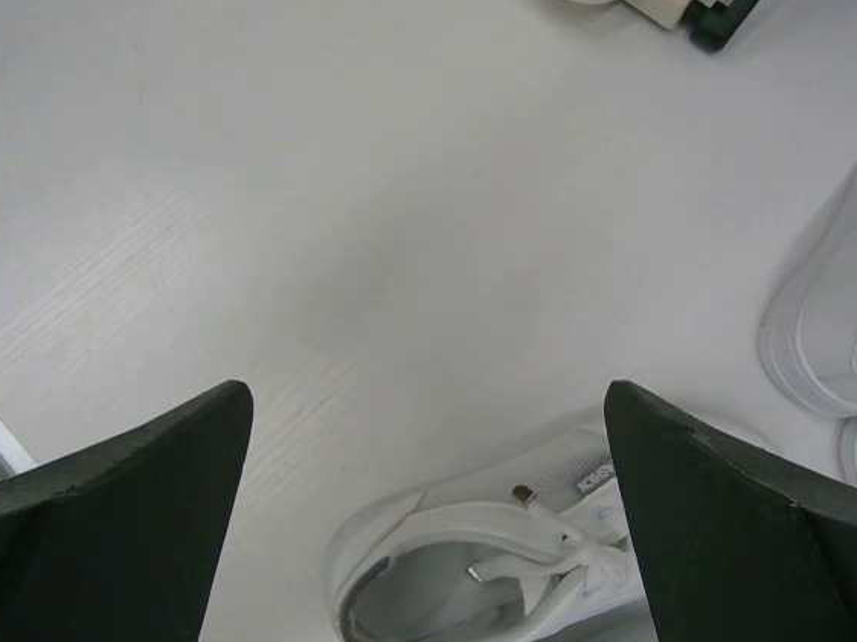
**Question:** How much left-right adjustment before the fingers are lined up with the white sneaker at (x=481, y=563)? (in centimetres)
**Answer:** 2.0 centimetres to the right

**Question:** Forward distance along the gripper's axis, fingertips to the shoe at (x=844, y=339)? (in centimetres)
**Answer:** 9.4 centimetres

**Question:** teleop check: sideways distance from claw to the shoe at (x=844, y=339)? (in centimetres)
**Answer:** 19.7 centimetres to the right

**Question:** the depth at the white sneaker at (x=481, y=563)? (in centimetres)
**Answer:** 25.4 centimetres

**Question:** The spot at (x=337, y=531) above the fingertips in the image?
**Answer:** no

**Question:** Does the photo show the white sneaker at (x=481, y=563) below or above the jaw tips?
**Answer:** below

